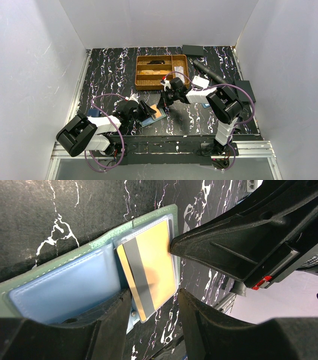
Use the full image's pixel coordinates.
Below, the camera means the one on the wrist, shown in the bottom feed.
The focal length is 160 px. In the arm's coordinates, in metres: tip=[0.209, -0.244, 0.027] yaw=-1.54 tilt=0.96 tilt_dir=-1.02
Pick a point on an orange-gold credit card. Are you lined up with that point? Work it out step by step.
Orange-gold credit card: at (151, 266)
Where the gripper would land, going straight down: (148, 288)
Error right in the picture ≈ 0.007 m
Error up in the picture ≈ 0.020 m
Picture right, in the arm's axes = (cos(yaw), sin(yaw)) = (cos(-1.54), sin(-1.54)) = (0.031, -1.000)
Picture up, in the arm's axes = (-sin(yaw), cos(yaw)) = (1.000, 0.031)
Move = error right × picture right + error up × picture up = 0.007 × (0.031, -1.000) + 0.020 × (1.000, 0.031) = (0.020, -0.006) m
New position = tip + move = (0.209, -0.244) + (0.020, -0.006) = (0.229, -0.250) m
Length of the move = √(0.020² + (-0.006)²) = 0.021 m
Lined up (within 0.02 m)? 0.021 ≥ 0.02, so no
